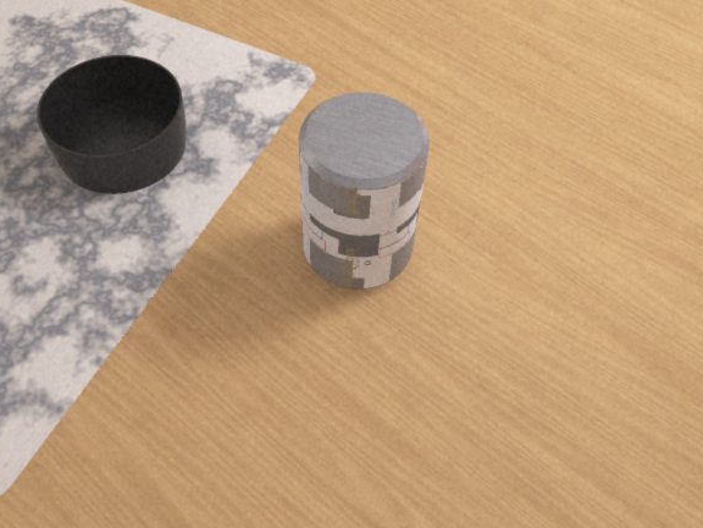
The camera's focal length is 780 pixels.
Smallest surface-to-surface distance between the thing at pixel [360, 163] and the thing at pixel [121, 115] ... 10.8 centimeters
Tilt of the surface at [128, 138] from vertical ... 90 deg
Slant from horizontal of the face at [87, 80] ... 88 deg
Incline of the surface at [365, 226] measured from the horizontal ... 90 deg
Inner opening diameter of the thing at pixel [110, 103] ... 9.7 centimeters
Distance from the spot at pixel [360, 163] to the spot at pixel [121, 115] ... 24.7 centimeters
